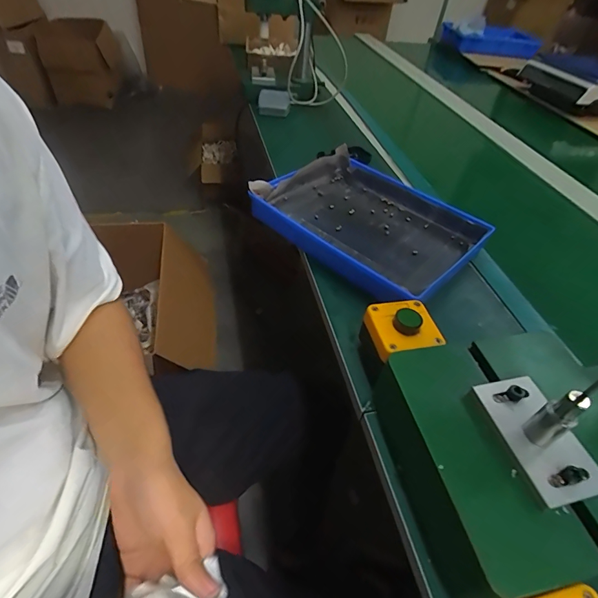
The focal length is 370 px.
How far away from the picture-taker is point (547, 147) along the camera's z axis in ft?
4.09

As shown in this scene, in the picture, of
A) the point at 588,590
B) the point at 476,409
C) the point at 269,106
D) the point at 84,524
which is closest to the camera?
the point at 588,590

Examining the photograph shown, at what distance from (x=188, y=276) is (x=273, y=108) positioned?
0.57 metres

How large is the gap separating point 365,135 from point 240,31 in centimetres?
68.5

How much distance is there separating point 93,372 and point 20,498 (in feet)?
0.40

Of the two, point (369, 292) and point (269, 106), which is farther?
point (269, 106)

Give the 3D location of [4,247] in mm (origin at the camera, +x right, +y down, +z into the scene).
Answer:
(-207, -37, 262)

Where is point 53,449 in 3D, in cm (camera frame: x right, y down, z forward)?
(-22.4, 13.8, 34.0)

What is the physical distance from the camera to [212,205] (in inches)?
72.18

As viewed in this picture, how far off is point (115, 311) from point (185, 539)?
24.9 centimetres

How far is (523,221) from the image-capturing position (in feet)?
3.40

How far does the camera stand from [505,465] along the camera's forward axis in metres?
0.29

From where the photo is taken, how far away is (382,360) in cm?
38.2

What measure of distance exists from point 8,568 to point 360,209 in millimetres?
608

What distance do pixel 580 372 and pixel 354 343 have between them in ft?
0.75

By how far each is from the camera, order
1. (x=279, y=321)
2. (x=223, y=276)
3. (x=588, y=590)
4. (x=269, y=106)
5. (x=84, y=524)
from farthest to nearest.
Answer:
1. (x=223, y=276)
2. (x=279, y=321)
3. (x=269, y=106)
4. (x=84, y=524)
5. (x=588, y=590)

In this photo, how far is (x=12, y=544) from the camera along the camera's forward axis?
0.941ft

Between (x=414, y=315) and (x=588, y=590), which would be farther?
(x=414, y=315)

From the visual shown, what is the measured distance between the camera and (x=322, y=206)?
0.64 m

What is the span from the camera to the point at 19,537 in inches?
11.51

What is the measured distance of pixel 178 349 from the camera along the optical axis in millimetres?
1166

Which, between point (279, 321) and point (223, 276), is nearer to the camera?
point (279, 321)

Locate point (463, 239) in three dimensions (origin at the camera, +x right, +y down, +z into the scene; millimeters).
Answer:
(266, -96, 603)
